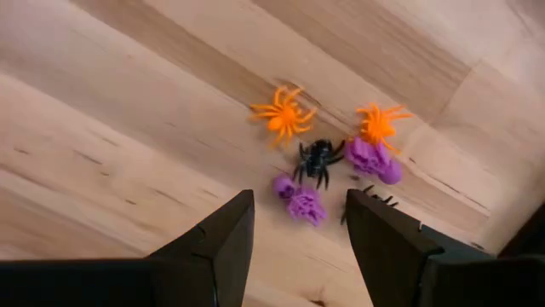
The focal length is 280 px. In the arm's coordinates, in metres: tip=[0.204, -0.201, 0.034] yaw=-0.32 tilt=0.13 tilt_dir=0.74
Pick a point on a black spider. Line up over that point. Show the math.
Black spider: at (318, 160)
Spot straight below the gripper: (292, 168)
Gap right in the image: about 0.013 m
Gap up in the image: about 0.004 m
Image right, in the arm's axes = (cos(yaw), sin(yaw)) = (cos(-0.32), sin(-0.32)) = (0.949, -0.315)
Image up, in the arm's axes = (-sin(yaw), cos(yaw)) = (0.315, 0.949)
Move = gap right * image right + gap up * image up = 0.013 * (0.949, -0.315) + 0.004 * (0.315, 0.949) = (0.014, 0.000) m
Target = tip + move = (0.204, -0.201) + (0.014, 0.000) = (0.218, -0.201) m
Length of the move = sqrt(0.014^2 + 0.000^2) = 0.014 m
Lined up already (within 0.02 m)? 0.014 < 0.02, so yes
